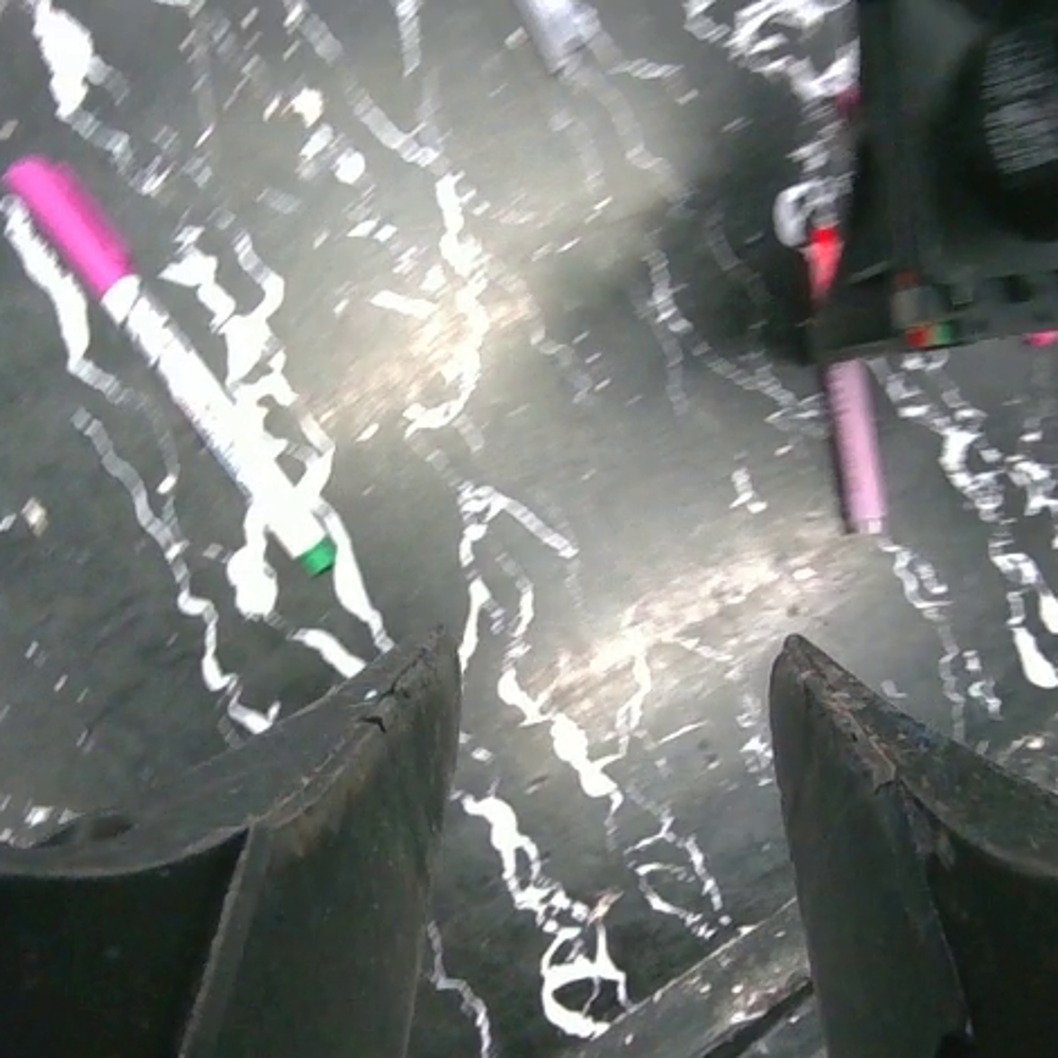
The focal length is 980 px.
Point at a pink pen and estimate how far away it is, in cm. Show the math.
Position in the image: (43, 185)
Opposite edges: (24, 160), (332, 563)
Apparent span = √((332 − 24)² + (563 − 160)²) = 507 px
True span ≈ 14.1 cm
Distance from the camera = focal length × true span ÷ apparent span = 980 × 14.1 ÷ 507 = 27.3 cm
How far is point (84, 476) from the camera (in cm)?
28.4
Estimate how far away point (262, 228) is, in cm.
29.4
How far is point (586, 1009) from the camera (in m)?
0.319
